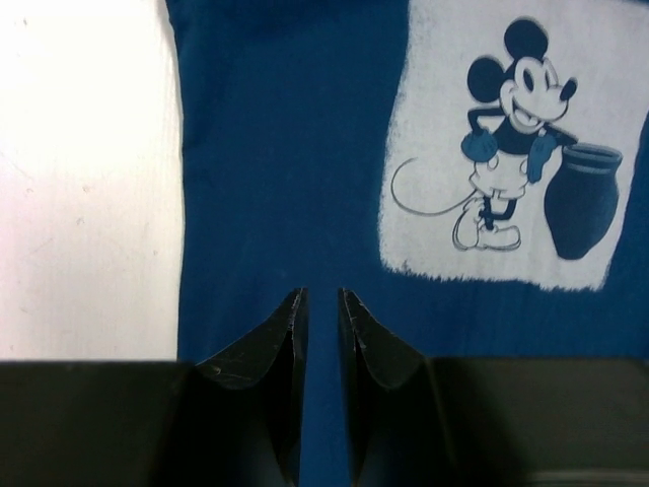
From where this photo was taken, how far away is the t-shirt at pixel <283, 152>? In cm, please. About 21.8 cm from the camera.
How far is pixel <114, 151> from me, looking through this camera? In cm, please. The camera is 20.1 cm from pixel <114, 151>.
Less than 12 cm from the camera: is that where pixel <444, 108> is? no
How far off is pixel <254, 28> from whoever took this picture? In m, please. Approximately 0.203 m.
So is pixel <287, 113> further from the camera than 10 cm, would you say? yes
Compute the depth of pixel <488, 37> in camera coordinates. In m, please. It's 0.228 m away.
